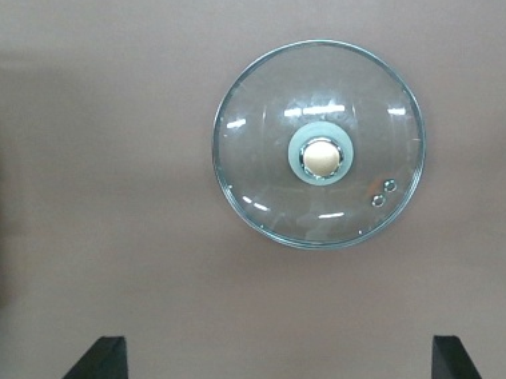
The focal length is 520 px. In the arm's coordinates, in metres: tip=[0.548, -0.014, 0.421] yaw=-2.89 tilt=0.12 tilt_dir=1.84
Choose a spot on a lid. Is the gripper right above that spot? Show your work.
Lid: at (321, 147)
Spot straight below the gripper: (303, 133)
Gap right in the picture ~ 0.019 m
Gap up in the picture ~ -0.011 m
Picture right, in the arm's axes = (cos(yaw), sin(yaw)) = (cos(-2.89), sin(-2.89)) = (-0.969, -0.249)
Picture up, in the arm's axes = (-sin(yaw), cos(yaw)) = (0.249, -0.969)
Move = gap right * picture right + gap up * picture up = 0.019 * (-0.969, -0.249) + (-0.011) * (0.249, -0.969) = (-0.021, 0.006) m
Target = tip + move = (0.548, -0.014) + (-0.021, 0.006) = (0.527, -0.008) m
Length of the move = sqrt((-0.021)**2 + 0.006**2) = 0.022 m
Lined up (within 0.02 m)? 0.022 >= 0.02, so no
